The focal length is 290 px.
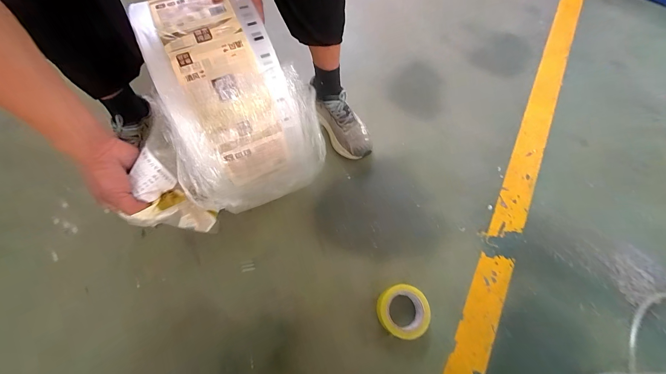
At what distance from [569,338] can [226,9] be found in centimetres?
97.3

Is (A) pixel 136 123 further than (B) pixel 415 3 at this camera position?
No

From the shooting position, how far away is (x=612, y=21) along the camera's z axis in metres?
1.08

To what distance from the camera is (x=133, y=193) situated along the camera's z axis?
428 millimetres

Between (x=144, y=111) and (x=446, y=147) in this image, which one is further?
(x=446, y=147)

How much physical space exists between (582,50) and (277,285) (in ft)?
4.61

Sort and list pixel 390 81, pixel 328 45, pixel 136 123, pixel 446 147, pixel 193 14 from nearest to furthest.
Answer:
pixel 193 14, pixel 328 45, pixel 136 123, pixel 446 147, pixel 390 81

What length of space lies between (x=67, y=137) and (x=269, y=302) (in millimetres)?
498

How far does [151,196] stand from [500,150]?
0.88 meters

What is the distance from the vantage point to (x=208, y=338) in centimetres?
62.4

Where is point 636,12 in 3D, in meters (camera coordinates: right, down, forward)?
(1.144, -0.658, 1.076)

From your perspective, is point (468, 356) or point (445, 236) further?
point (445, 236)

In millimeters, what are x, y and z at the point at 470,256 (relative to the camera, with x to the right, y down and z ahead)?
(348, 176, 722)

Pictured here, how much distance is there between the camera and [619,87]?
994 mm

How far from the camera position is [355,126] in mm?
779

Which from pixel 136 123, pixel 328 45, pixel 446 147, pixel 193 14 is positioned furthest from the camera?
pixel 446 147

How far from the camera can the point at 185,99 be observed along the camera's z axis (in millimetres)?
421

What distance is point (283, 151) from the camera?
525 mm

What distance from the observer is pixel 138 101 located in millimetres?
707

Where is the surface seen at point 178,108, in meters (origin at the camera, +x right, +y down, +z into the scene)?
(-0.225, -0.114, 0.415)

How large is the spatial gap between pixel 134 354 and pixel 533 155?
3.689 ft

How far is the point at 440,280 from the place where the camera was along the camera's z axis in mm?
700

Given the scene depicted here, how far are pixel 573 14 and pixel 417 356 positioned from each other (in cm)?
126.5
